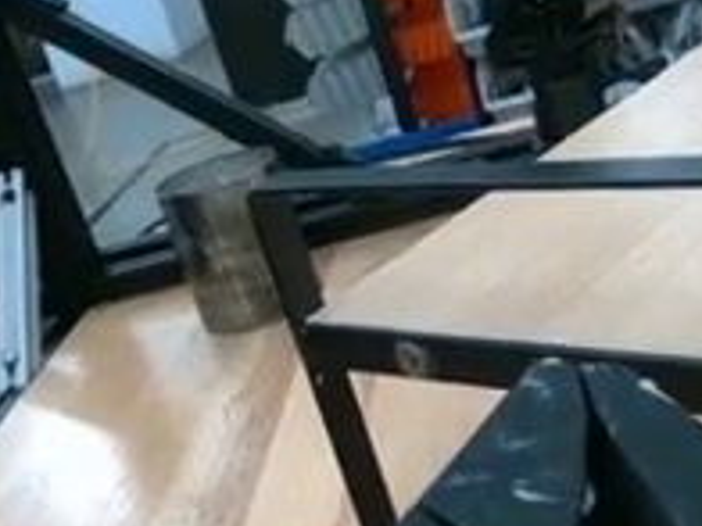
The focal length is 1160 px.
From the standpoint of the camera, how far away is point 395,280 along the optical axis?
27.9 cm

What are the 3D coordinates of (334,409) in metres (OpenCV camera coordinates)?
(-0.003, 0.034, 0.274)

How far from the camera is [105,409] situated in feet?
2.15

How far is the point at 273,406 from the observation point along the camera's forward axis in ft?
1.93

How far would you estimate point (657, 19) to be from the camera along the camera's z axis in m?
2.36

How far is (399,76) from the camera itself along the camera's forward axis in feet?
9.92

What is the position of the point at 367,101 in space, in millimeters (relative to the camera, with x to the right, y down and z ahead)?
(51, -433, 3112)

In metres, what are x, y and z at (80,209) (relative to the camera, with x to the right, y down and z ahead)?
(-0.182, -0.038, 0.815)

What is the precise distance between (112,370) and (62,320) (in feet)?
0.43

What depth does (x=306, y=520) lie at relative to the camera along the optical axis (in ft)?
1.57

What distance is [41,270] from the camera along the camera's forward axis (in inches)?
32.10

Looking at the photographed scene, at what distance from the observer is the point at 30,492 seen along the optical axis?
0.59m

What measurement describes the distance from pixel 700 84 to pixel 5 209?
1.800ft

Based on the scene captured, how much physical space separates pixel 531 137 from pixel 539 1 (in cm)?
12.6

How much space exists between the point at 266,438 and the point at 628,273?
34.2 cm

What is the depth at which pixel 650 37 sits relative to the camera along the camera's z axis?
7.776ft

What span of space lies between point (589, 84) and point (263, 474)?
35.2cm
